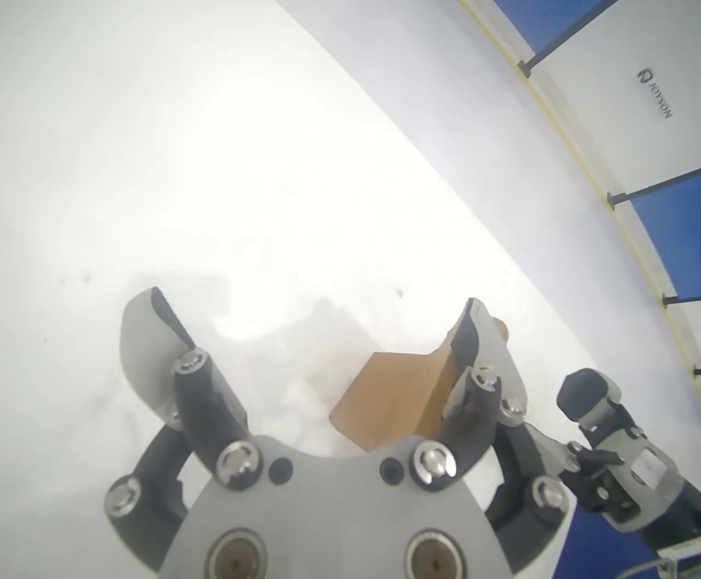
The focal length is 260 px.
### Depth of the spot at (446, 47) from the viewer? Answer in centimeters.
Close to 159.9 centimeters.

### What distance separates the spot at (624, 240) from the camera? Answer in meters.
It's about 2.292 meters away.

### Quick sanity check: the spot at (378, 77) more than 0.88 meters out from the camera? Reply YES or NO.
YES

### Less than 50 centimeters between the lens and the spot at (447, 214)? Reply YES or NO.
YES

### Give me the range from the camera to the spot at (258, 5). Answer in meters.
About 0.280 meters from the camera.

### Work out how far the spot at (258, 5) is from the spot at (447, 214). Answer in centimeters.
Roughly 33.8 centimeters in a straight line.

